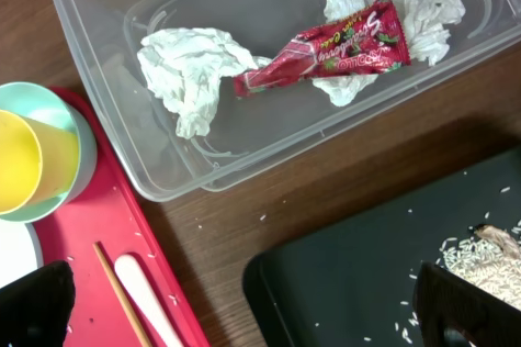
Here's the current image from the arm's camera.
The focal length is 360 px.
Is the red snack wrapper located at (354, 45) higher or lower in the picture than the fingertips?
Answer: In the picture, the red snack wrapper located at (354, 45) appears higher than the fingertips.
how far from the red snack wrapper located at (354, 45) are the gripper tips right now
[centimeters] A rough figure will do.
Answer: That's about 23 centimeters.
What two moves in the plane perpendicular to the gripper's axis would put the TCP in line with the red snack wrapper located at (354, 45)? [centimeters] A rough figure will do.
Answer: The gripper should go 8 centimeters to the right and 3 centimeters up.
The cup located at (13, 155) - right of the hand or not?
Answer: No.
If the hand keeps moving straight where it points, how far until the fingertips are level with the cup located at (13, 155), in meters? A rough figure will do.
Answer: 0.19 meters along the approach axis.
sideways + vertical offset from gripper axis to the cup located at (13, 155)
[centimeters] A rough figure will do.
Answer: The in-plane displacement from the gripper axis to the cup located at (13, 155) amounts to 19 centimeters to the left and 5 centimeters down.
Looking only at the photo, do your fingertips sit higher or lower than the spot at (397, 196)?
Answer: The fingertips are lower in the photo.
